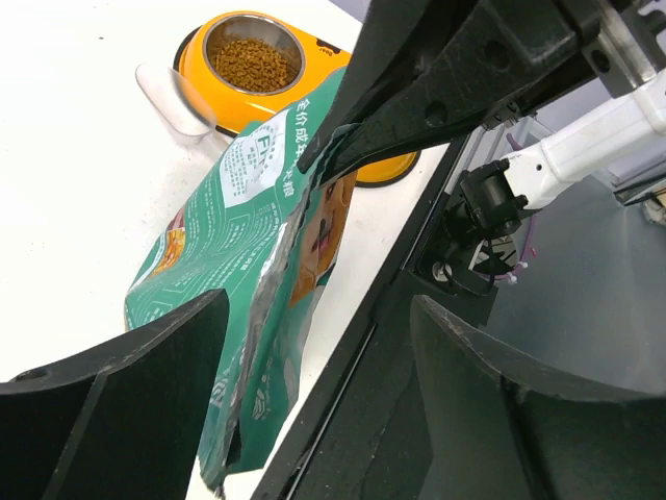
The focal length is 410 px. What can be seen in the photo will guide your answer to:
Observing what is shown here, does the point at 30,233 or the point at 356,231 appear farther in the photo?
the point at 356,231

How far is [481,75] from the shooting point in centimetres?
10.8

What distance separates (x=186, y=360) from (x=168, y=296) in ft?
0.444

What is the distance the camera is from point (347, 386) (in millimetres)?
496

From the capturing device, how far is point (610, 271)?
2.196 feet

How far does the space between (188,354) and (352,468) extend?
0.417m

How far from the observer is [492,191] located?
47.2 centimetres

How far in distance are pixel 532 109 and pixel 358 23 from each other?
0.636 meters

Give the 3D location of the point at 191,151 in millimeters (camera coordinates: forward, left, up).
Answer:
(535, 182, 135)

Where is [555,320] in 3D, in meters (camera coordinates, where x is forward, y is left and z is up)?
(0.608, -0.336, -0.098)

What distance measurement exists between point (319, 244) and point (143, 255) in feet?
1.010

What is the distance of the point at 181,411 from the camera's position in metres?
0.108

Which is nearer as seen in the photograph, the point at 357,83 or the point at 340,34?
the point at 357,83

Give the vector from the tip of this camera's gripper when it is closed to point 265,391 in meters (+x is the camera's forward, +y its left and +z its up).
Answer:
(0.029, 0.023, -0.042)

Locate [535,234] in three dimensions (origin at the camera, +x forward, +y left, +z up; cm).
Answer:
(65.0, -32.7, 3.2)

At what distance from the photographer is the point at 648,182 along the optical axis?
69.4 centimetres

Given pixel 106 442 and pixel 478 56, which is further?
pixel 478 56

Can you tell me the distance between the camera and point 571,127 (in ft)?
1.329

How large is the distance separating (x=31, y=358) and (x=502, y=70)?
0.494 metres

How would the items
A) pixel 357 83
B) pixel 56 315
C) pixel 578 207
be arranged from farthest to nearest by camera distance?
pixel 578 207 > pixel 56 315 > pixel 357 83

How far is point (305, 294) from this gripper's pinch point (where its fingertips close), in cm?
11.5

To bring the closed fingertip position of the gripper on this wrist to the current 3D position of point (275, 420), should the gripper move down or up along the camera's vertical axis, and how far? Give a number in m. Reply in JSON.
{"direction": "down", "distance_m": 0.060}

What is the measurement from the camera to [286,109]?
23.7 centimetres

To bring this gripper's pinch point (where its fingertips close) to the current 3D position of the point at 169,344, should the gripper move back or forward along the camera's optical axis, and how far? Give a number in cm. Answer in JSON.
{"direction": "back", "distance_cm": 5.0}

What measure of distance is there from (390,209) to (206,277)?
0.400m

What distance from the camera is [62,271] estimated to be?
449mm

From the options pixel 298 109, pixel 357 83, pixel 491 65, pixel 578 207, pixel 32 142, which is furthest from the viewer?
pixel 578 207
